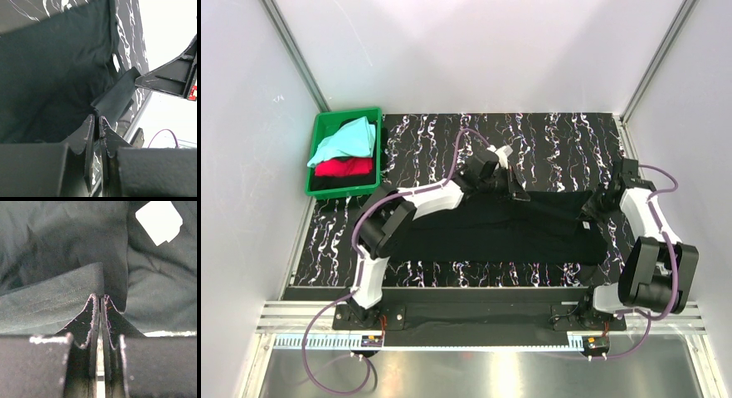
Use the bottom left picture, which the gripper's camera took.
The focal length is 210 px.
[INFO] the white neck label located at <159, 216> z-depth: 6.4 inches
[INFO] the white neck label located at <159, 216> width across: 1.1 inches
